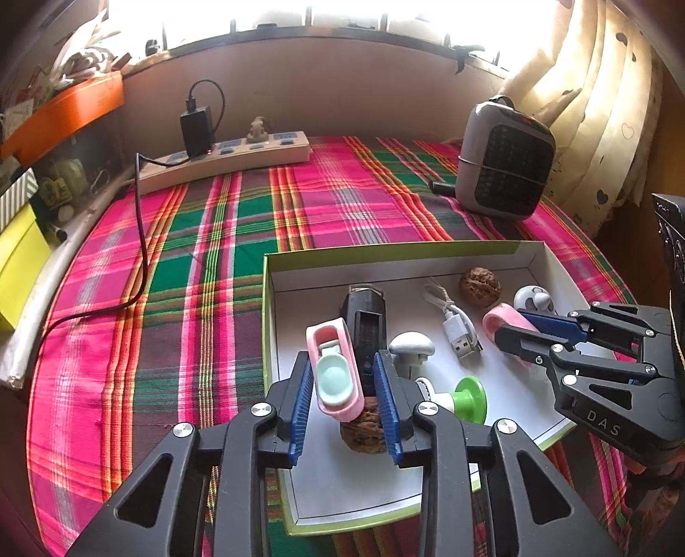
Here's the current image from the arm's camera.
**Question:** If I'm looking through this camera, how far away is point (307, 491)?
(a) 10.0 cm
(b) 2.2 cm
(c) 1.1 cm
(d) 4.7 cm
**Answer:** (a) 10.0 cm

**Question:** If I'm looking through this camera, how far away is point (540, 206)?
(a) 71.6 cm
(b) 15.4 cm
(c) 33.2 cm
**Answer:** (c) 33.2 cm

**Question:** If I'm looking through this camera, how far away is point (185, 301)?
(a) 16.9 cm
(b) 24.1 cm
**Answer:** (a) 16.9 cm

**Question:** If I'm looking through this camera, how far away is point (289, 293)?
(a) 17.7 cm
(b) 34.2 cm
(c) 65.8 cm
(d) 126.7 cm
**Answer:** (a) 17.7 cm

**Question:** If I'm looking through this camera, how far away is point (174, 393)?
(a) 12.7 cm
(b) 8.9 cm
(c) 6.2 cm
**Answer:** (a) 12.7 cm

